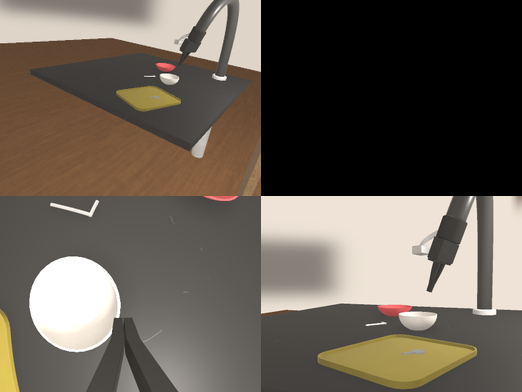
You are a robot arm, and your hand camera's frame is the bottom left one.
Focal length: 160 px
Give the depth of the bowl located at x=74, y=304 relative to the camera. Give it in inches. The camera is 8 inches from the bowl located at x=74, y=304.
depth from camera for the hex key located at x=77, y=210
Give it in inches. Maybe 8 inches.
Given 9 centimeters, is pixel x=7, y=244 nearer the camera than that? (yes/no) No
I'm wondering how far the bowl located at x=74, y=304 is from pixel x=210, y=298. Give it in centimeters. ~19 centimeters
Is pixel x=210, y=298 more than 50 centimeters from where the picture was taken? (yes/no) No
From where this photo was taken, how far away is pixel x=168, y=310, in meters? Somewhere near 0.22 meters.
